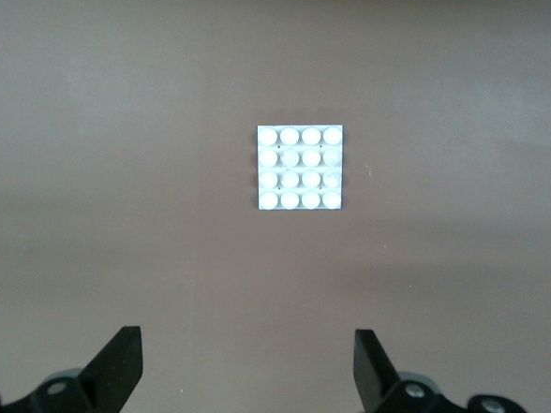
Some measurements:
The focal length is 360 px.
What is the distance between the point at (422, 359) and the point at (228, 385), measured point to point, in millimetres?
The distance of the point at (422, 359) from the point at (228, 385) is about 332 mm.
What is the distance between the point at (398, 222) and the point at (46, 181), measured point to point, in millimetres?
The distance of the point at (398, 222) from the point at (46, 181) is about 558 mm.
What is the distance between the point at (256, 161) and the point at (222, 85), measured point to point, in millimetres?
The distance of the point at (256, 161) from the point at (222, 85) is about 123 mm.
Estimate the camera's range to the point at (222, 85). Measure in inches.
In this image, the depth of the point at (222, 85) is roughly 21.2 in.
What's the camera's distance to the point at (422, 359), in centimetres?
The point at (422, 359) is at a depth of 60.8 cm.
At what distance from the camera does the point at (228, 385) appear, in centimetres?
In this image, the depth of the point at (228, 385) is roughly 62.1 cm.
